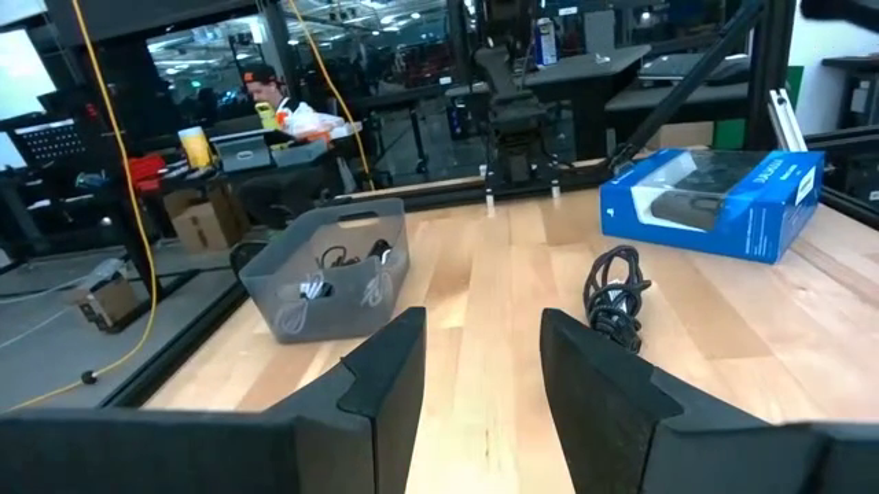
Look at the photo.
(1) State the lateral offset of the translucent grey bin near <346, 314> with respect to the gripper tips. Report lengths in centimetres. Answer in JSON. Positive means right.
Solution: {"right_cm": -10.5}
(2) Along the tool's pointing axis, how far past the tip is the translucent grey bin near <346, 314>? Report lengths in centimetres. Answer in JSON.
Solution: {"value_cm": 28.8}
